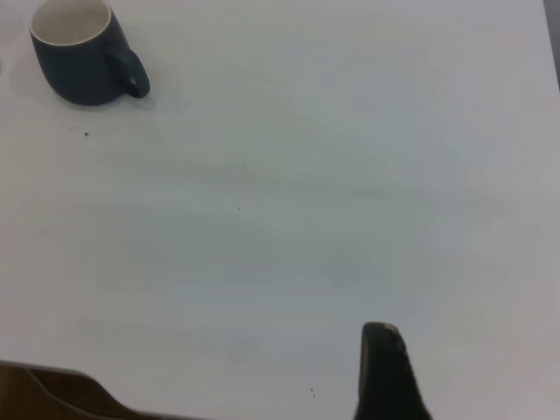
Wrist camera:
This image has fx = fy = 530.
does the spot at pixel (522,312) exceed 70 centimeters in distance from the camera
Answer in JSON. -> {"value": false}
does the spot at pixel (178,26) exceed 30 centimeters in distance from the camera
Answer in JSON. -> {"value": true}
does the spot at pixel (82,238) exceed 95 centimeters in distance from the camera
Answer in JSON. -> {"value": false}
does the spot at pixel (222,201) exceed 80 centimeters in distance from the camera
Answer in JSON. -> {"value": false}
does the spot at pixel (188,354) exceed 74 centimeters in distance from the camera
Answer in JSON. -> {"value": false}
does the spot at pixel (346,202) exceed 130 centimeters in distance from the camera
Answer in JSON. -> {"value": false}
